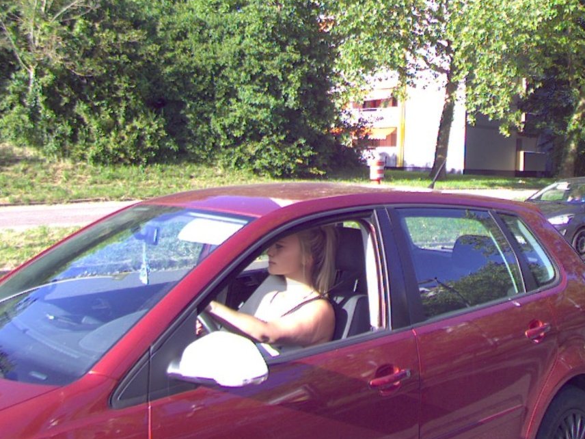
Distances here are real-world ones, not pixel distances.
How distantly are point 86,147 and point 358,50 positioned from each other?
8.64m

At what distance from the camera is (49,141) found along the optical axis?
62.9 feet

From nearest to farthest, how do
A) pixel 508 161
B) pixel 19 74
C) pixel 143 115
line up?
pixel 19 74
pixel 143 115
pixel 508 161

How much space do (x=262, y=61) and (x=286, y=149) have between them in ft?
9.48

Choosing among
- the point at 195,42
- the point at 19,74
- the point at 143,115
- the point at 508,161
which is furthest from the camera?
the point at 508,161

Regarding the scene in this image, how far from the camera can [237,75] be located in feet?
72.1

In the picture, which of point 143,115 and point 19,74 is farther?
point 143,115

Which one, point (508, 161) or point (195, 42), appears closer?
point (195, 42)

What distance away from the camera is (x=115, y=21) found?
2239cm

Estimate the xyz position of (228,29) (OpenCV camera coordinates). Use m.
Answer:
(-2.19, -6.28, 22.95)

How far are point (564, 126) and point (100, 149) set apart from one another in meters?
30.3

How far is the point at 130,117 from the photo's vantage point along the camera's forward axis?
2090 centimetres

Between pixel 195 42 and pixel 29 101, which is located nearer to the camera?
pixel 29 101

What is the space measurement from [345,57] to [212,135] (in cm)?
494

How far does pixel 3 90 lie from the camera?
19.5 m

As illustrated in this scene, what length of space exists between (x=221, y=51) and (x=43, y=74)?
555 centimetres

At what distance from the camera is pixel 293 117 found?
923 inches

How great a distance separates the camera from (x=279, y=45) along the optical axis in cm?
2223

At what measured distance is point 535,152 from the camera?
4946 cm

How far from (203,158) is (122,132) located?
2842 millimetres

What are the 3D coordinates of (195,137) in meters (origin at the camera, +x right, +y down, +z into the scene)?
(-3.18, -2.61, 22.18)

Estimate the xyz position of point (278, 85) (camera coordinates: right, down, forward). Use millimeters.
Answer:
(-477, -4358, 22743)

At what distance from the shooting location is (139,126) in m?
20.9
